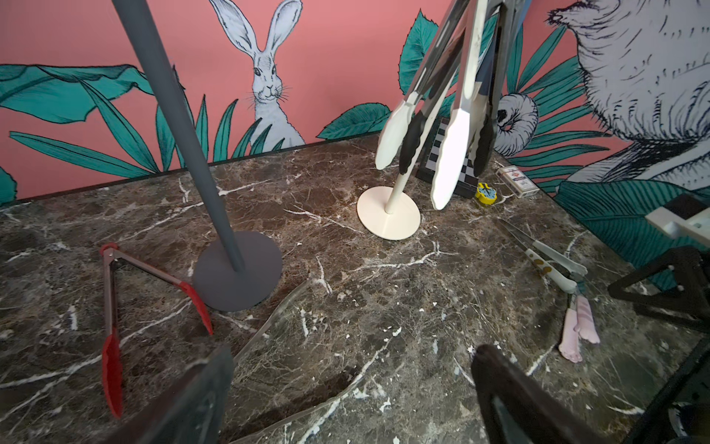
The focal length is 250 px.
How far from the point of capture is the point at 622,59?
52.8 cm

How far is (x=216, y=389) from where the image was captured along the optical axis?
0.084 metres

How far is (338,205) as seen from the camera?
53.9 centimetres

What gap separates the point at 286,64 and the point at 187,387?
583 millimetres

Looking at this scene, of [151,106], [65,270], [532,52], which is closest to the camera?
[65,270]

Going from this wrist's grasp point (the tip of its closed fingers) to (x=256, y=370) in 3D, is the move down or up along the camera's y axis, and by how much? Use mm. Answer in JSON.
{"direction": "down", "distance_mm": 147}

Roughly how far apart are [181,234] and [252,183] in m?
0.166

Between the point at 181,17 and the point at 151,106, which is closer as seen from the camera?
the point at 181,17

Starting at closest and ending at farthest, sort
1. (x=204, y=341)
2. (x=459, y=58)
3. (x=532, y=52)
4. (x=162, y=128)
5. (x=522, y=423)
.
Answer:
(x=522, y=423), (x=459, y=58), (x=204, y=341), (x=162, y=128), (x=532, y=52)

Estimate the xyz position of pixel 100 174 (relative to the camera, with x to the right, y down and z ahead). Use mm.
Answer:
(-505, -77, 505)

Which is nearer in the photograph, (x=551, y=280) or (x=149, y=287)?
(x=149, y=287)

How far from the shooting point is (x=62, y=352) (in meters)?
0.323

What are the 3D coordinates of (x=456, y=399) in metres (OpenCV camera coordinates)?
(0.151, 0.242, 0.348)

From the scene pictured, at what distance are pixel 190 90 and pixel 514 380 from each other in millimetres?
606

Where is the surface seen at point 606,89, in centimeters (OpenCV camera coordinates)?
(58.5, -26.7, 56.3)

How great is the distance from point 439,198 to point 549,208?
55.7 centimetres

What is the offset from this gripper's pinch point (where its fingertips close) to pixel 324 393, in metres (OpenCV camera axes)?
(-0.033, 0.173, 0.238)

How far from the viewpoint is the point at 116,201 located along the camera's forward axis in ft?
1.549

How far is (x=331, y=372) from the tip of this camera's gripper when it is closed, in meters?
0.299

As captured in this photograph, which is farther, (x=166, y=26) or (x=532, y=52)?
(x=532, y=52)

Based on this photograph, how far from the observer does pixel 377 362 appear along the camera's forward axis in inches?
14.31

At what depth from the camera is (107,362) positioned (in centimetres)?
29.7

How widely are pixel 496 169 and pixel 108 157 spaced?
91.0cm

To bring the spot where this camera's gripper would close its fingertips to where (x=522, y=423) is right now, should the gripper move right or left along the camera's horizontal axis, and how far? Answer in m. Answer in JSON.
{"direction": "right", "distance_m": 0.049}

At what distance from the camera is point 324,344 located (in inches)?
14.53

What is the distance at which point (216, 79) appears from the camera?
490 millimetres

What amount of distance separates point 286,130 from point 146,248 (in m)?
0.381
